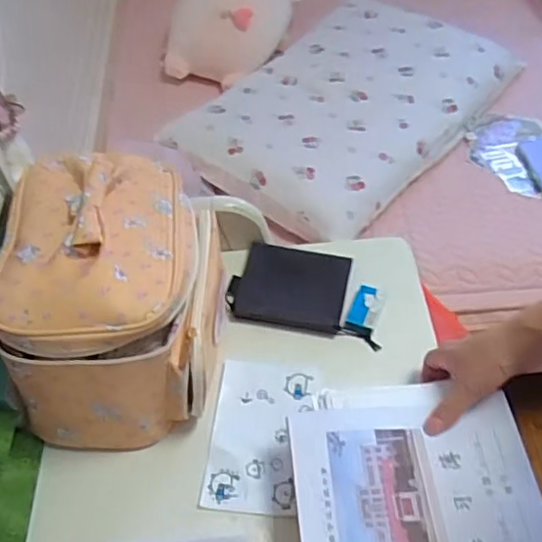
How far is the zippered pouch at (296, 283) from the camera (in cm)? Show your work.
Edge pixels: (230, 280), (345, 300)
True size ~ 13.2 cm
Size in pixels = sqrt((345 - 230)**2 + (300 - 280)**2) = 117 px
Focal length ~ 610 px
Distance = focal length * true size / size in pixels = 610 * 13.2 / 117 = 68.8 cm
